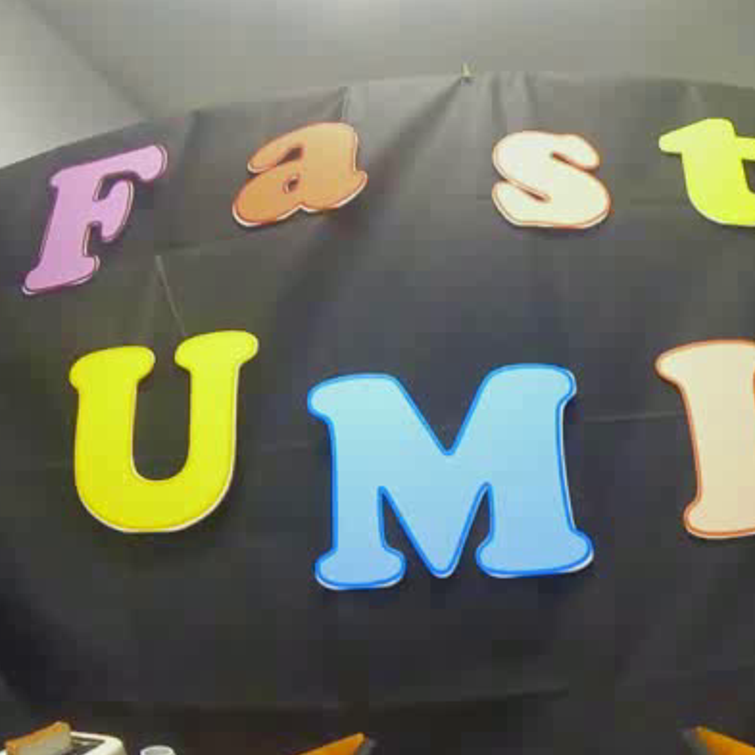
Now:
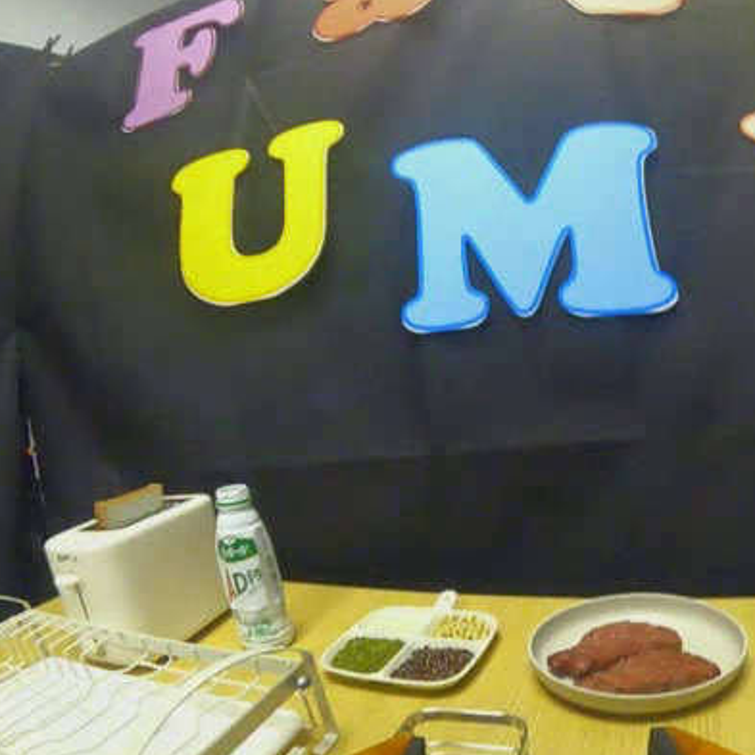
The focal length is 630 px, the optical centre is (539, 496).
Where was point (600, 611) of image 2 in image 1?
out of view
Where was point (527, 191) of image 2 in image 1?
[446, 441]
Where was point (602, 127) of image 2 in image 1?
[523, 369]
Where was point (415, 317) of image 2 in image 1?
[330, 573]
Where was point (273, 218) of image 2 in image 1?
[178, 438]
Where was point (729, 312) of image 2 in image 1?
[639, 561]
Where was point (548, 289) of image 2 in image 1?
[465, 549]
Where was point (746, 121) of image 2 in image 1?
[662, 360]
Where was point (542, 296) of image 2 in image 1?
[460, 557]
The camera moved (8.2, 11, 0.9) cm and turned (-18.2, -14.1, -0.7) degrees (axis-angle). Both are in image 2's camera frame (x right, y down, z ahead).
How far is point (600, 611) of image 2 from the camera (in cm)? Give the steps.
In image 1: out of view, so can't triangulate
Estimated depth: about 63.5 cm
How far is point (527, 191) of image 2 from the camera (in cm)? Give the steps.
In image 1: (446, 441)
Lens distortion: too large to triangulate
Estimated depth: about 67.8 cm
